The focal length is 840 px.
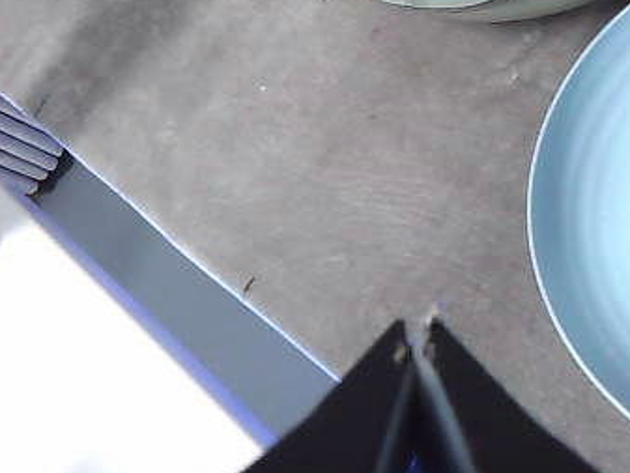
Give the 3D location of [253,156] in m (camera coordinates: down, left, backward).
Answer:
(-0.041, 0.031, -0.437)

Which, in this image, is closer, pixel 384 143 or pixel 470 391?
pixel 470 391

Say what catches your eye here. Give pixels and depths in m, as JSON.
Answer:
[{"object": "white panel", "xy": [8, 369], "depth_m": 0.482}]

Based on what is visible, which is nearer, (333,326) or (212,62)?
(333,326)

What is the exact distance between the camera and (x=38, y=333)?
0.48m

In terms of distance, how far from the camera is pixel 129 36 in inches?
20.49

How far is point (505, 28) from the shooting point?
0.37 meters

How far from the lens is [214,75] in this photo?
470 mm

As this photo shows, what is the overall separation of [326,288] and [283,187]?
61 millimetres

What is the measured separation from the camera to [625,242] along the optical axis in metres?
0.31

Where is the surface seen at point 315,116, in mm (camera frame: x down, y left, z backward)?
(-60, 0, -421)

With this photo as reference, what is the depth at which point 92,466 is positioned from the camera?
0.43 meters

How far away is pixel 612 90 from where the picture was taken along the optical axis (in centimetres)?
32.2

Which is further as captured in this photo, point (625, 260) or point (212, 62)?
point (212, 62)

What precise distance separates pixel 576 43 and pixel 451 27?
65mm

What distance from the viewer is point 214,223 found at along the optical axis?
0.44 meters

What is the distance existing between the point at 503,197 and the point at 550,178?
0.108 ft

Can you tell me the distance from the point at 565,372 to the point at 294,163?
0.567 feet
